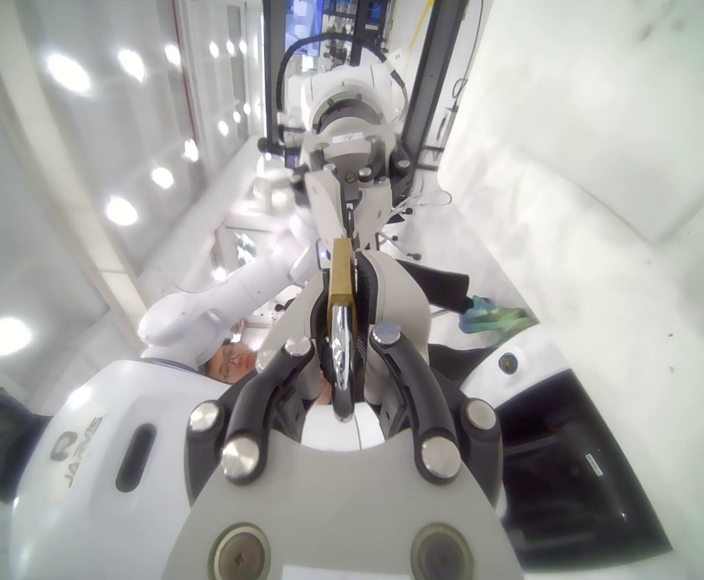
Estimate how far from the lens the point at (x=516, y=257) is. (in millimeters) 294mm
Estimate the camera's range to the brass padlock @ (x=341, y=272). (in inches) 4.5in
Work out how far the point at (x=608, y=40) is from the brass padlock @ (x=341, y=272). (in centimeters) 29.9cm
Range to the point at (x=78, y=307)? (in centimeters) 350.5cm
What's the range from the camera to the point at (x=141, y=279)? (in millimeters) 4266mm
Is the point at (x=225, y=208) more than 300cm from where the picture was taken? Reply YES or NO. YES
